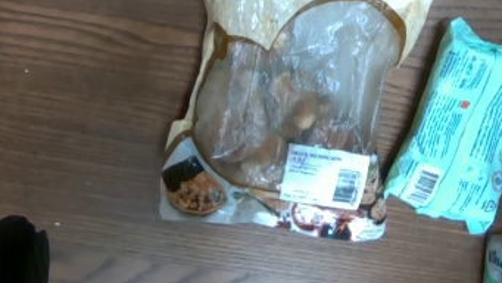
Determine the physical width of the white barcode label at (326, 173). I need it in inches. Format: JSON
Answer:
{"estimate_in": 1.9}
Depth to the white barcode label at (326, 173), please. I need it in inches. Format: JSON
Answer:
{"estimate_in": 11.2}
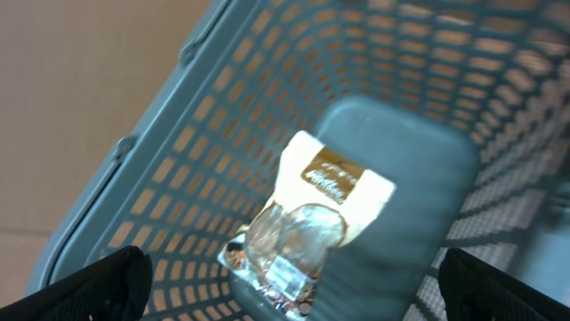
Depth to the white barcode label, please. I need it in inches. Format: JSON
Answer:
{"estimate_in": 15.1}
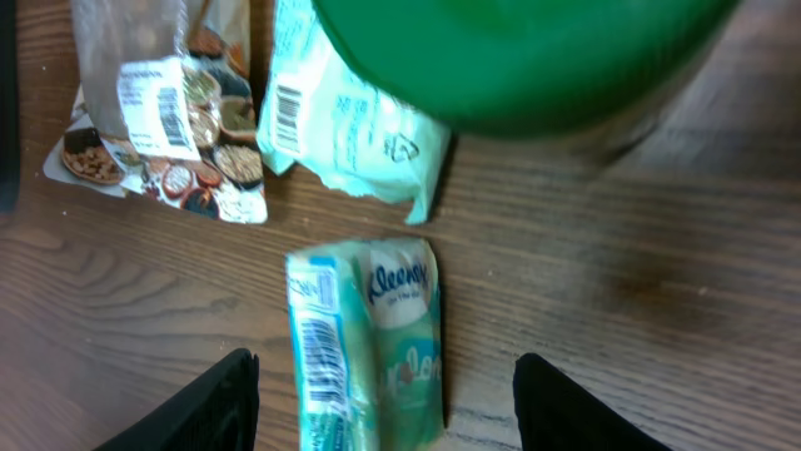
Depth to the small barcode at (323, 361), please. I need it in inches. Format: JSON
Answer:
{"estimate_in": 4.5}
